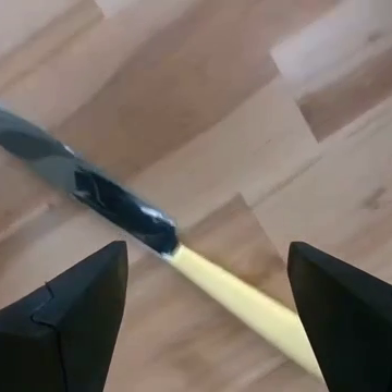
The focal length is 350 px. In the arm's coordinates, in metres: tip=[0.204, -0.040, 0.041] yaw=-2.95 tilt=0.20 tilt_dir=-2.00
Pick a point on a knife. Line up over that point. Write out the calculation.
Knife: at (124, 224)
Where the gripper would land: (191, 221)
Error right in the image ≈ -0.030 m
Error up in the image ≈ -0.001 m
Image right, in the arm's axes = (cos(yaw), sin(yaw)) = (cos(-2.95), sin(-2.95)) = (-0.982, -0.190)
Image up, in the arm's axes = (-sin(yaw), cos(yaw)) = (0.190, -0.982)
Move = error right × image right + error up × image up = -0.030 × (-0.982, -0.190) + (-0.001) × (0.190, -0.982) = (0.029, 0.007) m
New position = tip + move = (0.204, -0.040) + (0.029, 0.007) = (0.233, -0.033) m
Length of the move = √(0.029² + 0.007²) = 0.030 m
Lined up before moving (within 0.02 m)? 0.030 ≥ 0.02, so no
